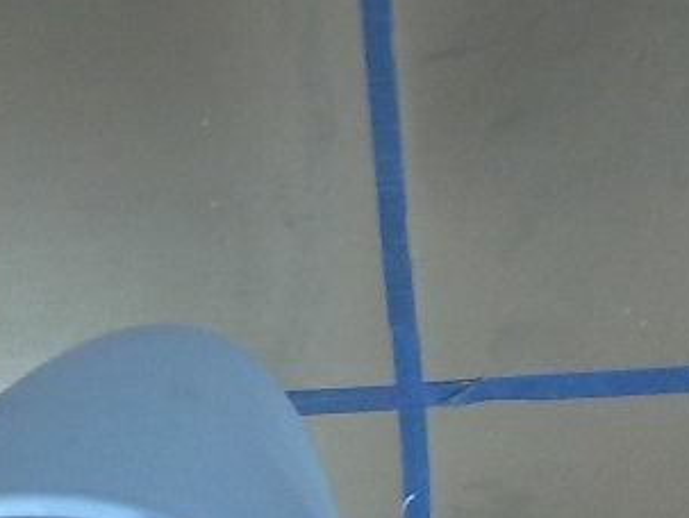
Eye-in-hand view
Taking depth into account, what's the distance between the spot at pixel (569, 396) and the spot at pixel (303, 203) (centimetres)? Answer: About 11.6 cm apart.
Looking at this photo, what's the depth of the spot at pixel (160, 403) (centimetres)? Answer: Its depth is about 15.8 cm.
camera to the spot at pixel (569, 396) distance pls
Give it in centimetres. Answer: About 37.4 cm from the camera.
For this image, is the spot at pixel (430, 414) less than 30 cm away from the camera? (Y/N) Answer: N.
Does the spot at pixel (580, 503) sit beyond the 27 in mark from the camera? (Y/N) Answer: N.
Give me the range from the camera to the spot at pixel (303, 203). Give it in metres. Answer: Looks like 0.358 m.
